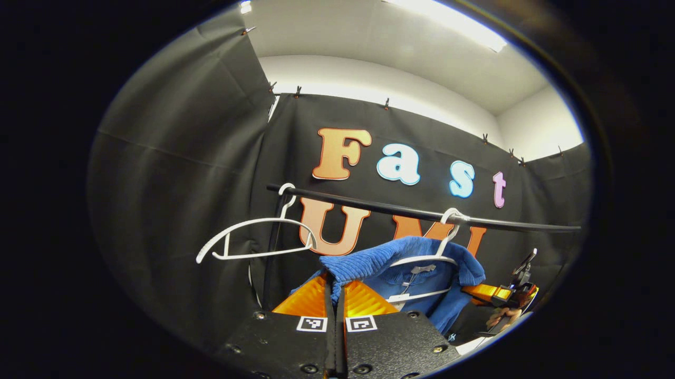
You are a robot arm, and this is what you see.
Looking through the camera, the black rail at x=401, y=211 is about 0.268 metres away.
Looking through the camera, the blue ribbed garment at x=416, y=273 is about 0.219 metres away.
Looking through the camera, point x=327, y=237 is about 0.752 metres away.
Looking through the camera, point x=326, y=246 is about 0.744 metres away.
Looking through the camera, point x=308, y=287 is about 0.106 metres away.
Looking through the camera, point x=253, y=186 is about 0.820 metres away.
